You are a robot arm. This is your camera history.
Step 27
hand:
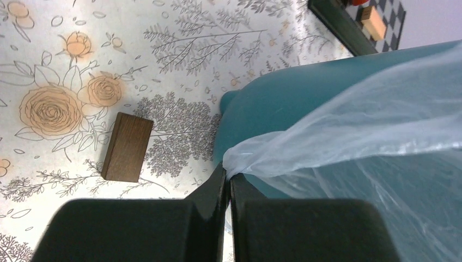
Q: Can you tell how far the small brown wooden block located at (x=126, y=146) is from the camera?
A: 206 mm
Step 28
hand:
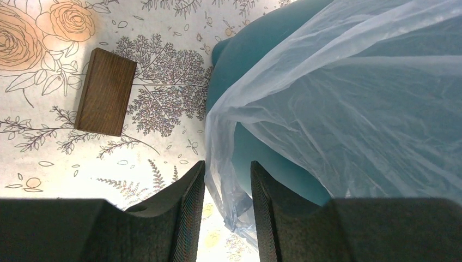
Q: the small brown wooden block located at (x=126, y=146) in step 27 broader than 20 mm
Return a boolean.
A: true
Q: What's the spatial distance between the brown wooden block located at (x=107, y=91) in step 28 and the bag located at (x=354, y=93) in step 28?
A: 162 mm
